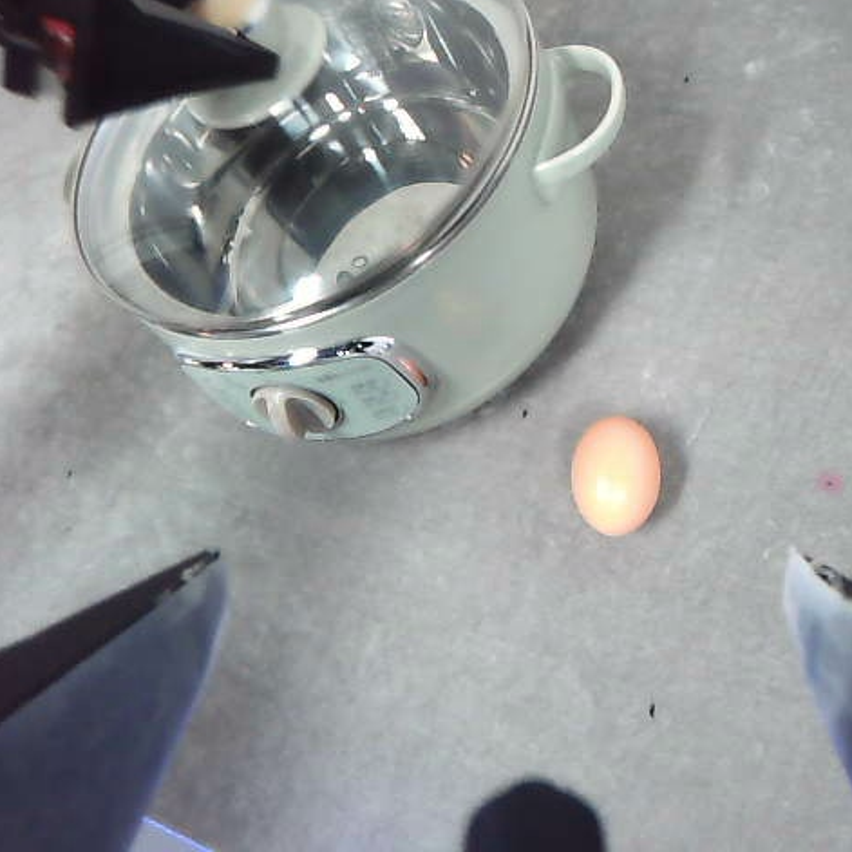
Which would be the incorrect pick if the instruction was 'take the one on the right in this view', the egg at x=615, y=473 or the lid? Format: JSON
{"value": "the lid"}
If the picture were mirrored vertically, on which side of the lid would the egg at x=615, y=473 show up, right or left? Format: JSON
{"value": "right"}
